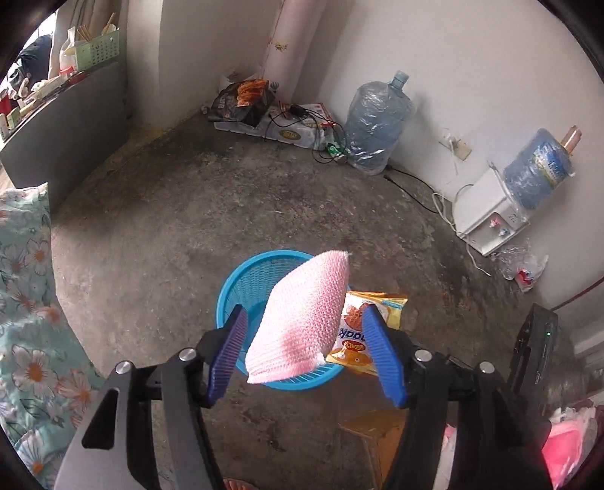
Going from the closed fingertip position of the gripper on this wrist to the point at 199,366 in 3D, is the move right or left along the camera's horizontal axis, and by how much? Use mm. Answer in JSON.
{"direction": "left", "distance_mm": 41}

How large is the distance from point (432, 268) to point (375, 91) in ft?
2.460

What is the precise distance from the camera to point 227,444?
15.78 inches

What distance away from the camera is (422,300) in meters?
0.750

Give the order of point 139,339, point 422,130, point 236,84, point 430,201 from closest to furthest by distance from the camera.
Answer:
point 139,339, point 236,84, point 422,130, point 430,201

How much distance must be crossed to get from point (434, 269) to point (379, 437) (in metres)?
0.699

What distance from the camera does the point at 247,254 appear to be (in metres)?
0.654

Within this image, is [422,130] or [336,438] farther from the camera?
[422,130]

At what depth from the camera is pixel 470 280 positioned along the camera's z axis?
884 mm

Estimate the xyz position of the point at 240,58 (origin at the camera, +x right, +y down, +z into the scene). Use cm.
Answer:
(-33.2, -104.2, 87.9)

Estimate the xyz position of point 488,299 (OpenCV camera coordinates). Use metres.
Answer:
(0.934, 0.232, 0.873)

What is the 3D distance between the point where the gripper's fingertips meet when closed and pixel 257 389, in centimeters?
48.1

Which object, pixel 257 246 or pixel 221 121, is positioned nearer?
pixel 257 246

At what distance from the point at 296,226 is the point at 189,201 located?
1.203ft

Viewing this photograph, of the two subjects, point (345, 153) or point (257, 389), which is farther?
point (345, 153)

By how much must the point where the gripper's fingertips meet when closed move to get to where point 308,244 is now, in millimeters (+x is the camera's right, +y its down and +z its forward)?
(17, -64, 595)

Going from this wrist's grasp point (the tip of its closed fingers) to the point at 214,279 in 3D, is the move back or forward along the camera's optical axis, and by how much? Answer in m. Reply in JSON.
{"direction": "forward", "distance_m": 0.462}

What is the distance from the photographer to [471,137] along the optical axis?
2.640 feet

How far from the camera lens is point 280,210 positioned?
0.759 metres

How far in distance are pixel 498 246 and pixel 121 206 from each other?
5.542 ft

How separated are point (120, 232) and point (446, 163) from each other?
4.733ft

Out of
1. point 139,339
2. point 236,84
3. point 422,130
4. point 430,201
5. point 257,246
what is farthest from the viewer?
point 430,201

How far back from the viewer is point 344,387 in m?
0.545

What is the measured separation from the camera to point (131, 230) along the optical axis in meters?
0.577

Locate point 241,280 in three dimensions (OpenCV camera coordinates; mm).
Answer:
(-112, 49, 414)

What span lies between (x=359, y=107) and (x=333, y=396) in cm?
103.3

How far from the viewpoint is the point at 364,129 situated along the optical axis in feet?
2.784
